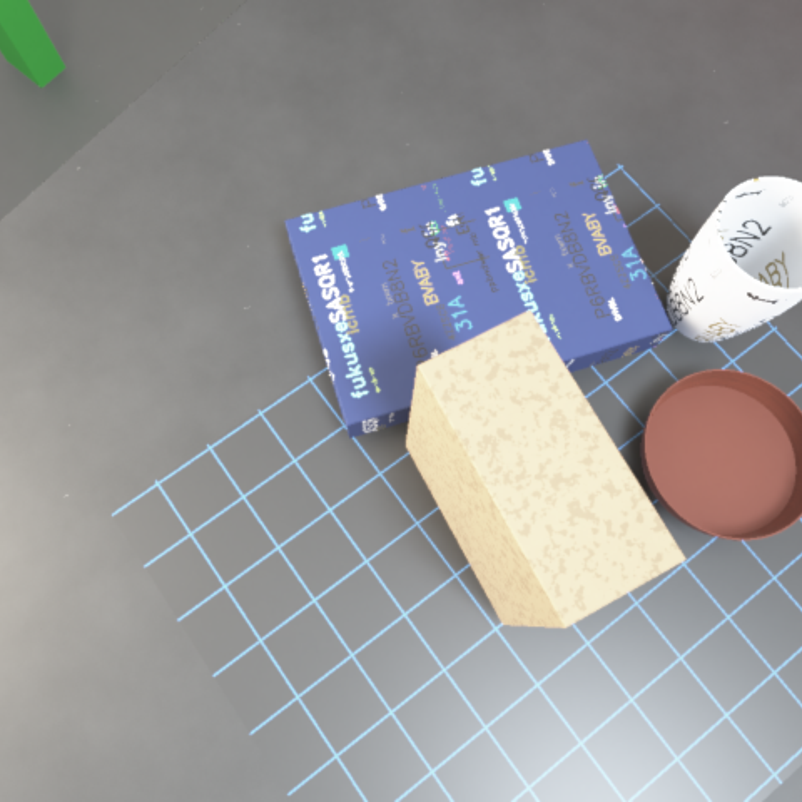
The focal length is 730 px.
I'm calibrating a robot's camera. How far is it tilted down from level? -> 73°
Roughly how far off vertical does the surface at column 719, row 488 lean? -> 90°
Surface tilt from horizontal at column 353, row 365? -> 0°
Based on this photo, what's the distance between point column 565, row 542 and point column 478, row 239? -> 235 mm
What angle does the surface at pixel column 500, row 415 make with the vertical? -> 90°
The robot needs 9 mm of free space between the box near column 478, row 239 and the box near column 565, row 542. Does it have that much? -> nope
